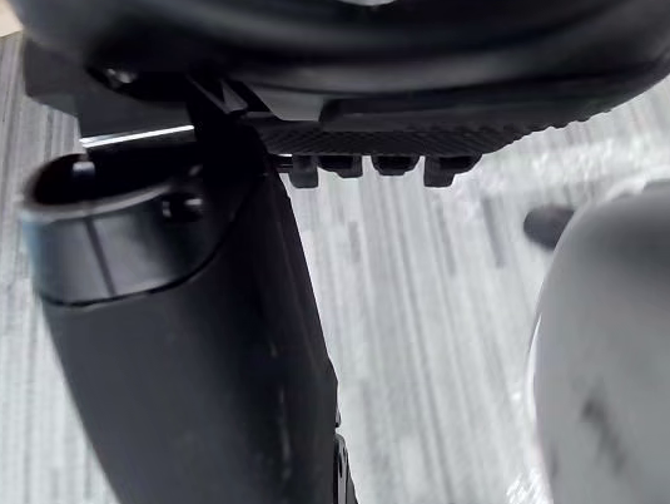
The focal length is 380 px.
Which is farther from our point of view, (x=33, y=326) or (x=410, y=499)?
(x=33, y=326)

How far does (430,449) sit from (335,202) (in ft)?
1.231

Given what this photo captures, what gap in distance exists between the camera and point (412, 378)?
528 mm

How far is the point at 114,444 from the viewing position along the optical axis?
0.058 metres

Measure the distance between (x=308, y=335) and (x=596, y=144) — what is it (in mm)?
611

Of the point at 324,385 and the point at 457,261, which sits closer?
the point at 324,385

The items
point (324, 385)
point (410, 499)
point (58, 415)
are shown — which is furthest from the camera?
point (58, 415)

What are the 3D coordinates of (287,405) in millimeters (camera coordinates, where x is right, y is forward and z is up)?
(-8, 65, -26)

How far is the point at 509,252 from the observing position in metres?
0.530

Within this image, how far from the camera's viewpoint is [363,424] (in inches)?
20.91

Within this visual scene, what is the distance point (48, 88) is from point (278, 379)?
0.184ft

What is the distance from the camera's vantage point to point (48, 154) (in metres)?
0.739

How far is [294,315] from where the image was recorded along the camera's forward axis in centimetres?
7.2

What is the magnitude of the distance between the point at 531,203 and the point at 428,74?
55.2 centimetres

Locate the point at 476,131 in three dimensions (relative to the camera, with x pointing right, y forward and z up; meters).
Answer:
(0.027, 0.071, 0.023)

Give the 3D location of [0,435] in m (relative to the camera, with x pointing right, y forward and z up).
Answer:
(-0.596, 0.659, -0.327)

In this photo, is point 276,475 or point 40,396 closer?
point 276,475

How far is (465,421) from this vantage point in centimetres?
50.6

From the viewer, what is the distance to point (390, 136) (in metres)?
0.074

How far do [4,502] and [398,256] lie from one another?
0.797 meters

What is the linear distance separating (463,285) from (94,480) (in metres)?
0.658

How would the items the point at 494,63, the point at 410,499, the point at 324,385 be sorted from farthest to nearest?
the point at 410,499 > the point at 324,385 > the point at 494,63

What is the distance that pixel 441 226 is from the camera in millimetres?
555
